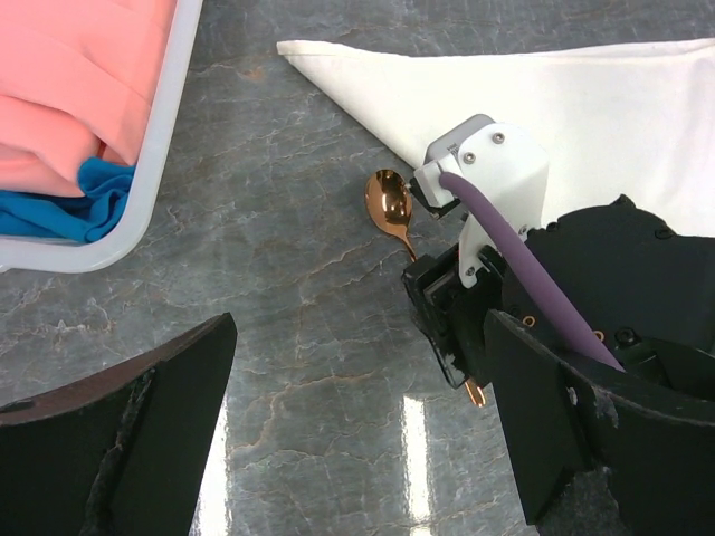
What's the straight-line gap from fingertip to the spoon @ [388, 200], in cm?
21.2 cm.
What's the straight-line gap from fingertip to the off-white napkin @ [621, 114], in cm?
42.5 cm.
